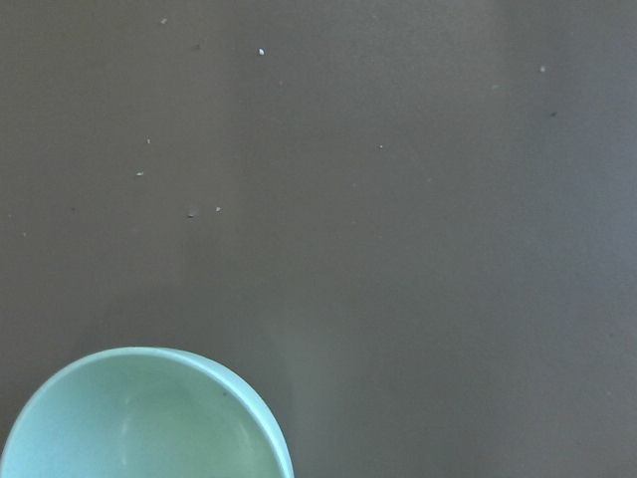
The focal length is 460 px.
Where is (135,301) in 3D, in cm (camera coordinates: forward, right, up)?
(25.9, -10.3, -3.6)

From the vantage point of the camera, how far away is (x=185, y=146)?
0.26m

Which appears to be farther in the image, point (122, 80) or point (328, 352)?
point (122, 80)

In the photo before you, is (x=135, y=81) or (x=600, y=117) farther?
(x=135, y=81)

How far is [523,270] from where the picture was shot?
0.23 meters

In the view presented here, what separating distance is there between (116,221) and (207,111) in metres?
0.08

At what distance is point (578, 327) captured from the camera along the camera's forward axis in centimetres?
22.4

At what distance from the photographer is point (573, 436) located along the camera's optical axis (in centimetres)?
22.3

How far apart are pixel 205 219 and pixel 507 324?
0.548ft

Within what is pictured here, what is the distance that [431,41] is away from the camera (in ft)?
0.79

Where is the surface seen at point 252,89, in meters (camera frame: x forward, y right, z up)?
(0.253, -0.037, 0.082)

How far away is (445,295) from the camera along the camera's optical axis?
0.23m

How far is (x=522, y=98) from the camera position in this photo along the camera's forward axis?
0.23 m

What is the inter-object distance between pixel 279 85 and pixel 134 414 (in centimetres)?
19.7

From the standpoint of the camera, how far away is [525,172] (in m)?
0.23

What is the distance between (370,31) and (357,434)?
0.21m

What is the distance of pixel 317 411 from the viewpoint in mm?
242

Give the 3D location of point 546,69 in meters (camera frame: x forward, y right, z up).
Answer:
(0.231, 0.114, 0.085)

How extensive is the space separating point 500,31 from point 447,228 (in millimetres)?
104

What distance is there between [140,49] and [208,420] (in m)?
0.21
